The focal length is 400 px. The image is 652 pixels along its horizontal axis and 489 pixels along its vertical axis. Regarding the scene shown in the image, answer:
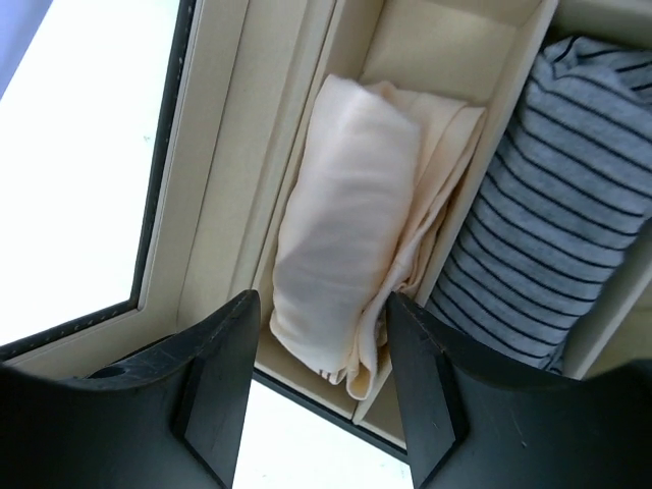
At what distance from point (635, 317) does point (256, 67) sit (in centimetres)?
15.1

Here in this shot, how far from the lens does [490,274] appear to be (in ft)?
0.421

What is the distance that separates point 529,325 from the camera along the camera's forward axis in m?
0.128

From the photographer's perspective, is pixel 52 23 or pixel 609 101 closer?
pixel 609 101

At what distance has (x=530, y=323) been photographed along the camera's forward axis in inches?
5.02

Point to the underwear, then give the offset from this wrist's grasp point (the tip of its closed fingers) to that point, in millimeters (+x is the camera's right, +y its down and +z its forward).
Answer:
(346,224), offset (11, -25, -5)

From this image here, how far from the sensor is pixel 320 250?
0.484 ft

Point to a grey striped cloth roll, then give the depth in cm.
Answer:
(560, 234), 11.7 cm

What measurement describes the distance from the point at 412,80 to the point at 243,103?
7.0 centimetres

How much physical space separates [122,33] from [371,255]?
0.179 metres

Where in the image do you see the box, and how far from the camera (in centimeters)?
(208, 204), 15.6 centimeters

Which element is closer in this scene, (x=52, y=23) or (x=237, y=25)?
(x=237, y=25)

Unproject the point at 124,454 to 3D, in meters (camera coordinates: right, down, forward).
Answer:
(-0.028, 0.030, 0.056)

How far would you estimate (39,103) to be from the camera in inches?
9.39

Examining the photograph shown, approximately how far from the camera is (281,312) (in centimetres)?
16.3

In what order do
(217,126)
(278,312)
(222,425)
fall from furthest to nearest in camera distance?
(278,312), (217,126), (222,425)

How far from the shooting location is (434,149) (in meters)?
0.148

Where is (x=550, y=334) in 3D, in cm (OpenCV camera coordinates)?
(7.3, 3.0, 12.8)

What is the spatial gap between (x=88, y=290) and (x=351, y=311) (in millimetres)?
202

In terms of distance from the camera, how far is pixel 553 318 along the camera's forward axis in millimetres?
125
